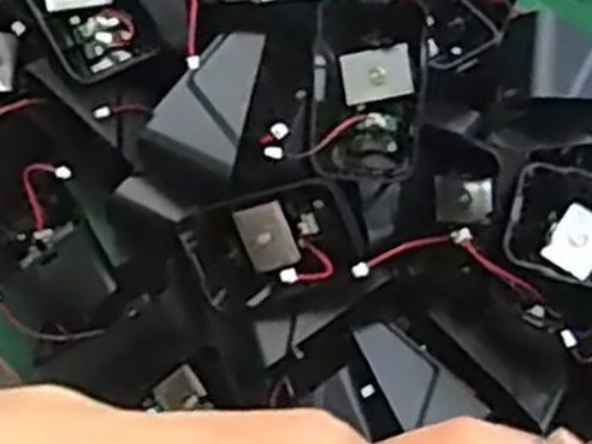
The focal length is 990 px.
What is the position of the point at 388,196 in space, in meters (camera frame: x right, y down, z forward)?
(0.039, -0.011, 0.409)

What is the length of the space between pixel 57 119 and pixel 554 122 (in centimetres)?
22.3

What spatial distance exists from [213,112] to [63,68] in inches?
2.88

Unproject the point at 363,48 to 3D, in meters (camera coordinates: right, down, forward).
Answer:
(0.027, -0.068, 0.384)

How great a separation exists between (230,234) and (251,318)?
3.5 centimetres

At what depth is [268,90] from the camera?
39.8 centimetres

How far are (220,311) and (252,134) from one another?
74 millimetres

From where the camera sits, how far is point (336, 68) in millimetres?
386

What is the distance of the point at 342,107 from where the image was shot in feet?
1.272

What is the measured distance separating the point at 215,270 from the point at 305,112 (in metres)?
0.076

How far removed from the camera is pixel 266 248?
403 millimetres

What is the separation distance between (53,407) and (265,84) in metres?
0.164

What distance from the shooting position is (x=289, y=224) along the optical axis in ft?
1.305

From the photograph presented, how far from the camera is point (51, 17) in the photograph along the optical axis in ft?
1.387

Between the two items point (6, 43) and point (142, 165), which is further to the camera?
point (6, 43)

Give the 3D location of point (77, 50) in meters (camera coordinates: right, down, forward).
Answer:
(-0.091, -0.072, 0.419)

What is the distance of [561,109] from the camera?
1.373 ft

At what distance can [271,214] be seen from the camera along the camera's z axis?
39.9cm

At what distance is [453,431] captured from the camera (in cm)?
23.6
